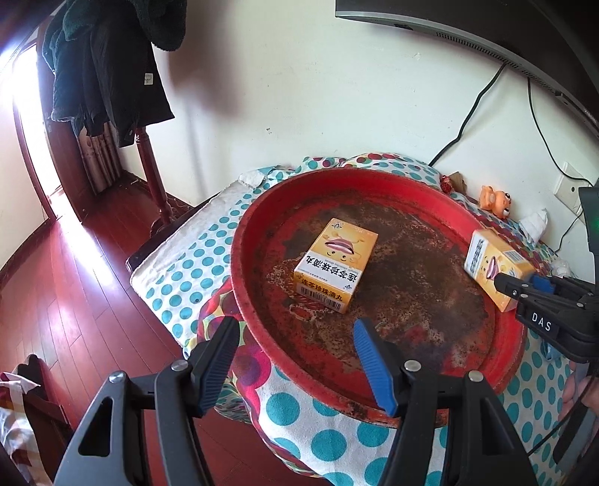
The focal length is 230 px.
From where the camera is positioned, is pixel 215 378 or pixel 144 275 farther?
pixel 144 275

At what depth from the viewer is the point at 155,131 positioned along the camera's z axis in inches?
37.84

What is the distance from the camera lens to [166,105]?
0.557m

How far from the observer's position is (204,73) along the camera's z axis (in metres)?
0.561

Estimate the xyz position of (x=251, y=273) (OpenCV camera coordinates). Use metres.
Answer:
(-0.041, 0.015, 0.213)

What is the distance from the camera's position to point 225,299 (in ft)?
0.658

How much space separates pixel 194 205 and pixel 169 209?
0.266 meters

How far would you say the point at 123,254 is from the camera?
106.3cm

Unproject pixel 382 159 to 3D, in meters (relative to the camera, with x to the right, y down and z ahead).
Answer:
(0.165, -0.187, 0.387)

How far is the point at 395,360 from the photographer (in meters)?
0.077

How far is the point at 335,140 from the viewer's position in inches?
19.99

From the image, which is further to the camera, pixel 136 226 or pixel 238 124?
pixel 136 226

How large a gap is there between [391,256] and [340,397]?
177 mm

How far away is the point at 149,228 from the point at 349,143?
4.111ft

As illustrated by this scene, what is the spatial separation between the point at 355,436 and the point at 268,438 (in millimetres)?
67

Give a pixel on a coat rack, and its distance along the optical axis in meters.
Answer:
(150, 165), 0.727 meters

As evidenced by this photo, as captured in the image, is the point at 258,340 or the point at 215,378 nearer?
the point at 215,378

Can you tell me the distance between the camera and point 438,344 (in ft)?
0.554

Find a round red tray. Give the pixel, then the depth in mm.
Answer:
(255, 239), 235 mm
